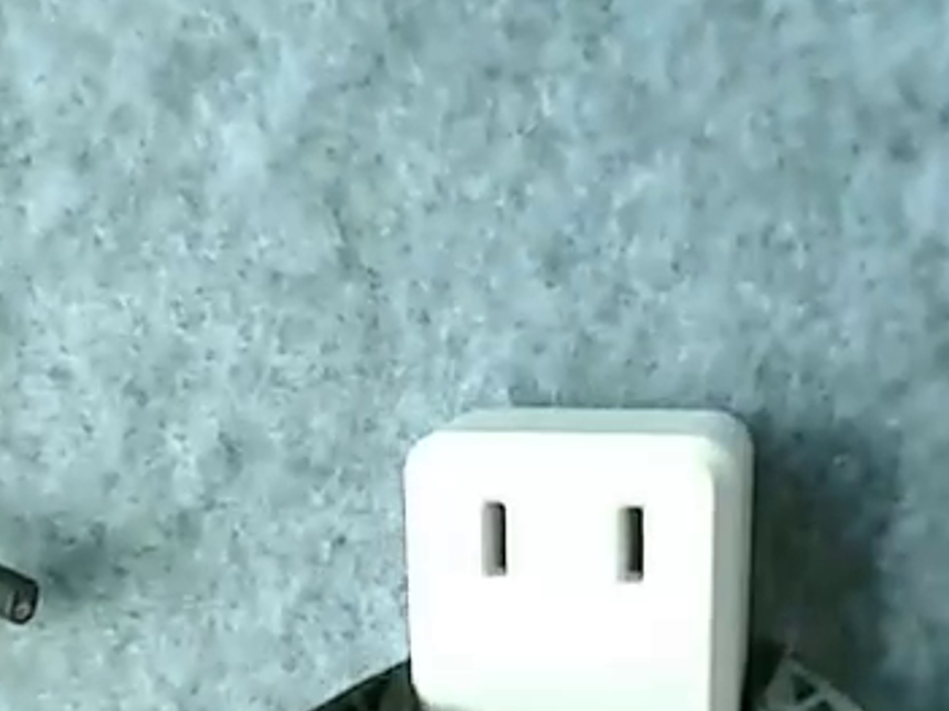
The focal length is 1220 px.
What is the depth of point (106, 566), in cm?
14.4
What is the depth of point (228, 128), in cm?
12.7
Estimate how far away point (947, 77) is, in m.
0.104
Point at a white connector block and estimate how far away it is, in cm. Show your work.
Location: (579, 539)
Edge pixels: (416, 693), (738, 699)
Size in the image = sqrt((738 - 416)^2 + (699 - 693)^2) = 322 px
True size: about 3.0 cm
Depth = focal length * true size / size in the image = 1220 * 3.0 / 322 = 11.4 cm
